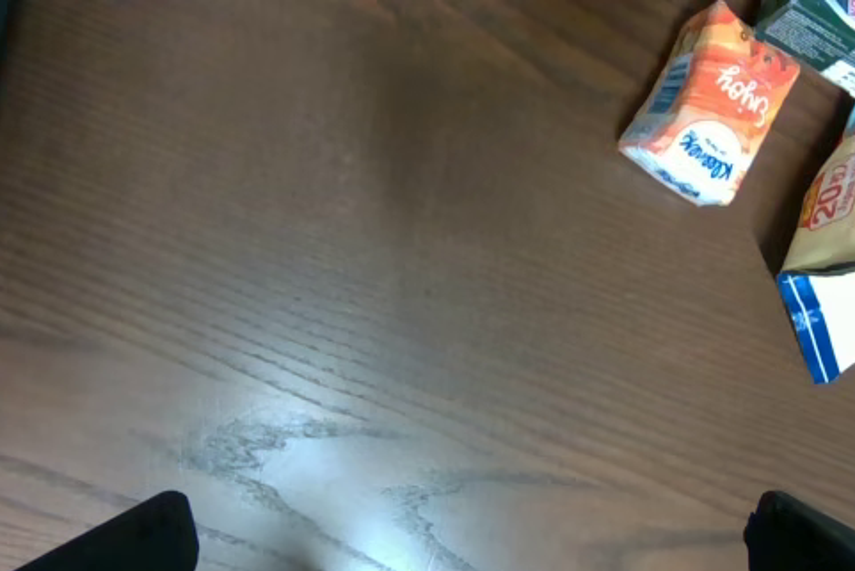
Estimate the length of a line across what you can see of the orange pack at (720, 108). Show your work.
True size ≈ 5.3 cm
Opposite edges: (660, 75), (764, 133)
Size in the image = √((764 - 660)² + (133 - 75)²) = 119 px
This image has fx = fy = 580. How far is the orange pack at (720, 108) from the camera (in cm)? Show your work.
Depth = focal length × true size / size in the image = 580 × 5.3 / 119 = 25.8 cm
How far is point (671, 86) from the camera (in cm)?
25.3
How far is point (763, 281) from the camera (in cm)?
30.0
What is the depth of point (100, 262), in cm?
25.2
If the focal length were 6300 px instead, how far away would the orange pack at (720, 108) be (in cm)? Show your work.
Depth = focal length × true size / size in the image = 6300 × 5.3 / 119 = 280.6 cm
